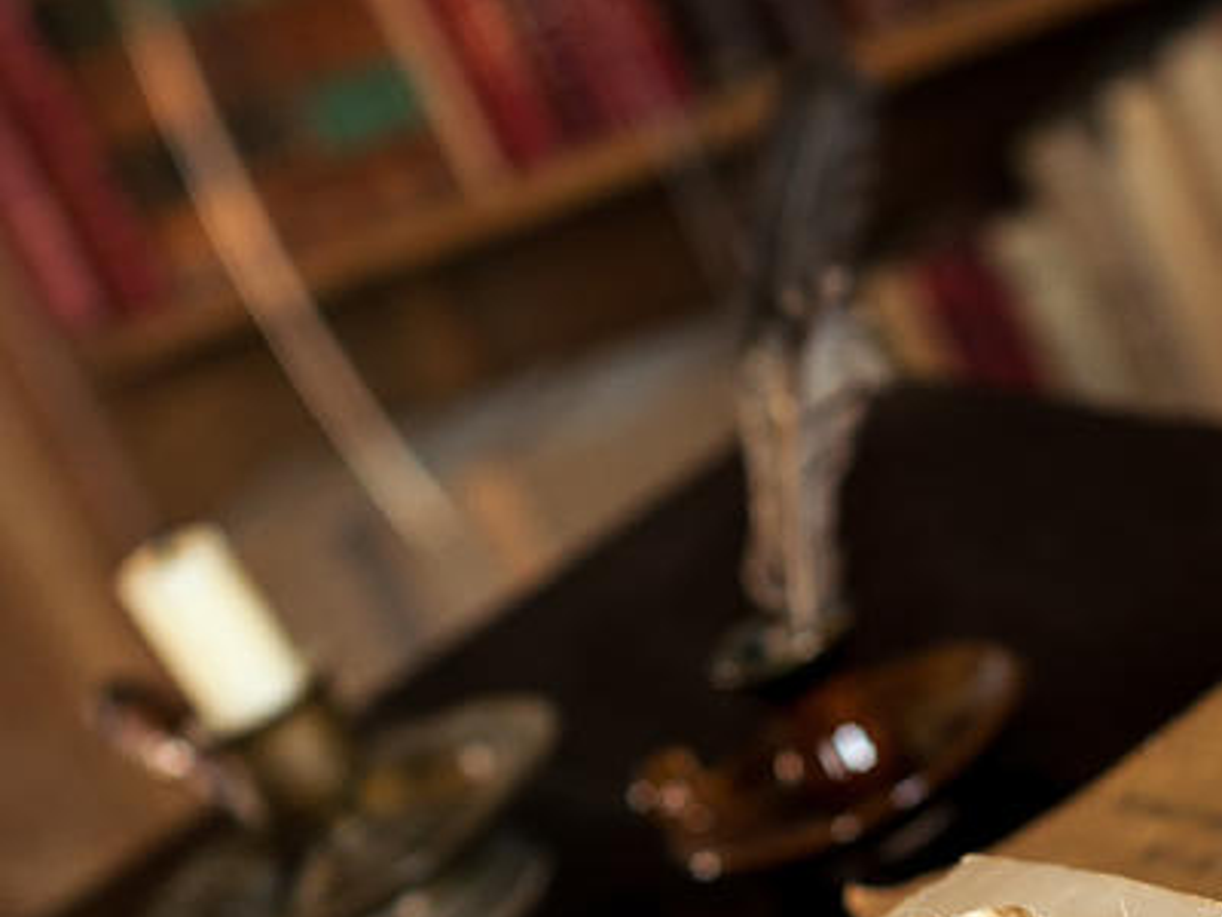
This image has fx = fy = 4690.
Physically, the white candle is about 7 cm in length.
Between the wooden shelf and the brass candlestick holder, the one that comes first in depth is the brass candlestick holder.
